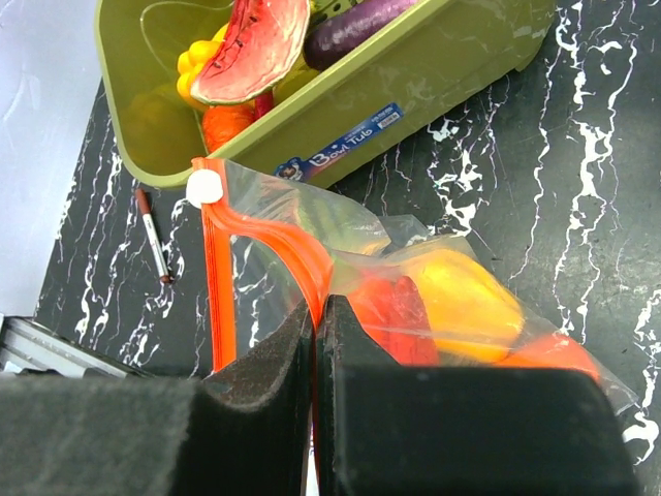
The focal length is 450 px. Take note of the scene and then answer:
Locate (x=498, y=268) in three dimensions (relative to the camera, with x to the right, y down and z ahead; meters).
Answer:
(0.142, 0.017, 0.374)

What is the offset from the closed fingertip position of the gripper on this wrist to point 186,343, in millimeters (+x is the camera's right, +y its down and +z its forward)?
(-164, 93, 377)

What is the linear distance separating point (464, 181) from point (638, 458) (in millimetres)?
393

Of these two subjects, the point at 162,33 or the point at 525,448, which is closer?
the point at 525,448

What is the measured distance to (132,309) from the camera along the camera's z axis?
58.1cm

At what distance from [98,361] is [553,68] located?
2.040 ft

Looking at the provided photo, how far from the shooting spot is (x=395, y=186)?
43.4 cm

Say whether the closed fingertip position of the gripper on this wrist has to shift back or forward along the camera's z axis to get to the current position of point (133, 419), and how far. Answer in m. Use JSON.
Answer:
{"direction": "back", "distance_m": 0.117}

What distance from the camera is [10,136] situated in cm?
66.4

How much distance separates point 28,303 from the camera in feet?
2.297

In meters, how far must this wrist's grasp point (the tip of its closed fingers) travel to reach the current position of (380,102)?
0.229

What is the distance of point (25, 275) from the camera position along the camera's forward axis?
27.78 inches

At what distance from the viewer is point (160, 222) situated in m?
0.585

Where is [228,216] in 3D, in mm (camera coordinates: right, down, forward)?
(-44, -14, 197)

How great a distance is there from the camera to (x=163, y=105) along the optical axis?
1.458 feet

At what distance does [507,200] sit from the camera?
38.0 cm

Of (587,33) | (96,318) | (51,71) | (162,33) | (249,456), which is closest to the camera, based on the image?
(249,456)

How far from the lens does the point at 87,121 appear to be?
716 millimetres

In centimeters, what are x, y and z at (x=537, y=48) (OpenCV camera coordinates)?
(17.2, -16.5, 36.4)

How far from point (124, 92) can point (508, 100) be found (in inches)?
13.63

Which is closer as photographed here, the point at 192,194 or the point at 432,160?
the point at 192,194

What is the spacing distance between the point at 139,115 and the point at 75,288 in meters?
0.355

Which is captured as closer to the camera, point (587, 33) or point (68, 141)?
point (587, 33)

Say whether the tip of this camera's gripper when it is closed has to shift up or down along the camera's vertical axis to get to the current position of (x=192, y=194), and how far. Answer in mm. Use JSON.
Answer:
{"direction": "up", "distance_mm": 42}

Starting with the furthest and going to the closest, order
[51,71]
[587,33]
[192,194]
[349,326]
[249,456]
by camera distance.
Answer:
[51,71] > [587,33] > [192,194] > [349,326] > [249,456]

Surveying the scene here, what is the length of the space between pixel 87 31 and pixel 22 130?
191mm

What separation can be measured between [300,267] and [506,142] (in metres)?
0.311
